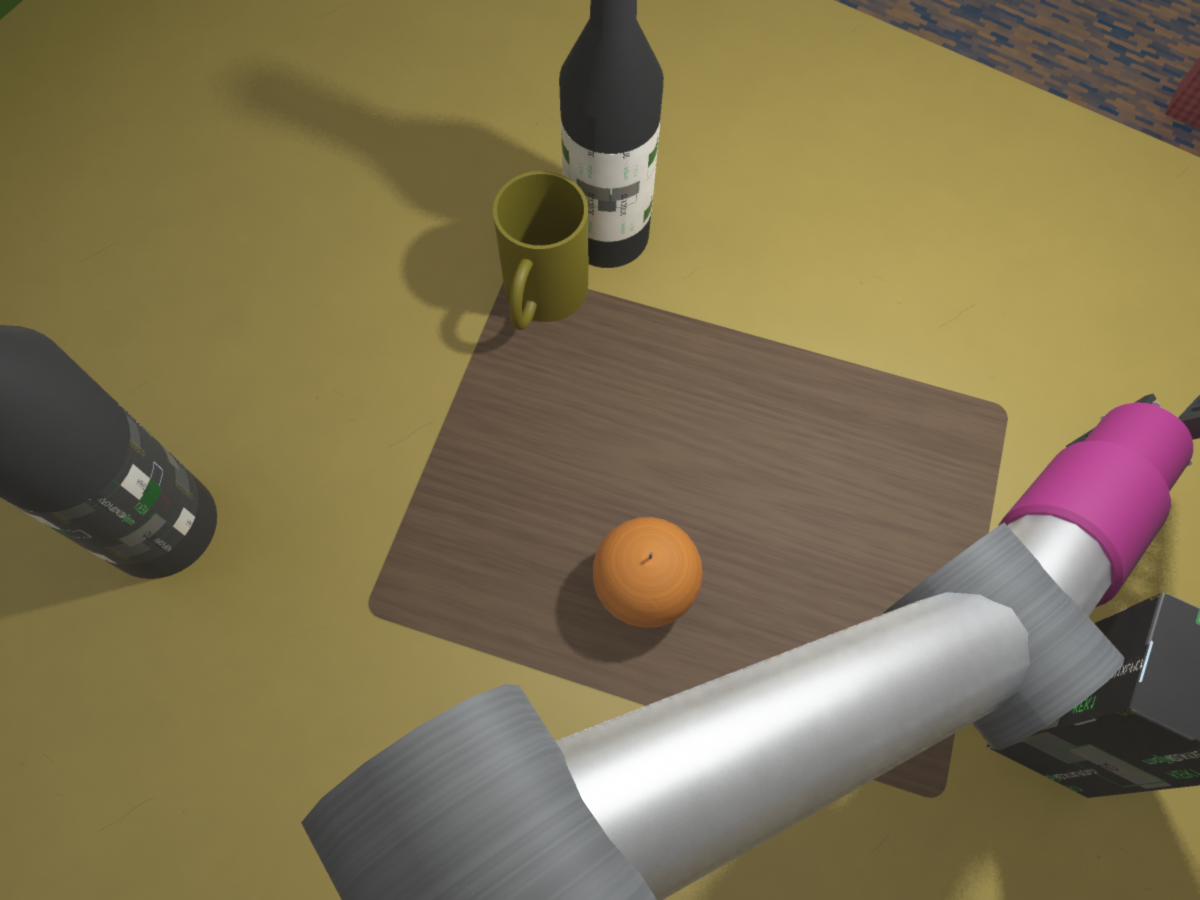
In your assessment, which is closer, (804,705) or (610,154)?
(804,705)

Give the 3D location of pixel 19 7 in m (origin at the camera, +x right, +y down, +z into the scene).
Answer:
(-0.585, -0.446, 0.962)

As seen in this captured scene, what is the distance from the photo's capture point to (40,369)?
526 millimetres

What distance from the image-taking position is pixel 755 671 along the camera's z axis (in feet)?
1.239

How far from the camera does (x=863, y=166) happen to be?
0.895m

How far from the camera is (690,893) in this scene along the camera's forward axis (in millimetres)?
652

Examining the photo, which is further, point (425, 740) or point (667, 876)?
point (667, 876)

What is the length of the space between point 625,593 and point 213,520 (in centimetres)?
33.2

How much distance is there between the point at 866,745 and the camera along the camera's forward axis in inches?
14.69

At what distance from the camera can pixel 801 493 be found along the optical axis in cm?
76.6

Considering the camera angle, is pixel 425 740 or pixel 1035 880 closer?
pixel 425 740

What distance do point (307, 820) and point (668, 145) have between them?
29.58 inches

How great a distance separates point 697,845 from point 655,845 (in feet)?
0.064

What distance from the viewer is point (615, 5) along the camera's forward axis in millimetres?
613

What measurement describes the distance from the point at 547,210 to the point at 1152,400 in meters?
0.479

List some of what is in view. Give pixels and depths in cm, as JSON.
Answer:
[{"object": "mug", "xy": [545, 268], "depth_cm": 75.0}]

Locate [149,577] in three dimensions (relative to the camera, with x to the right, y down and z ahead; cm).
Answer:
(-34.4, 9.7, 73.0)

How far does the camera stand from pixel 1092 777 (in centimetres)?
63.4
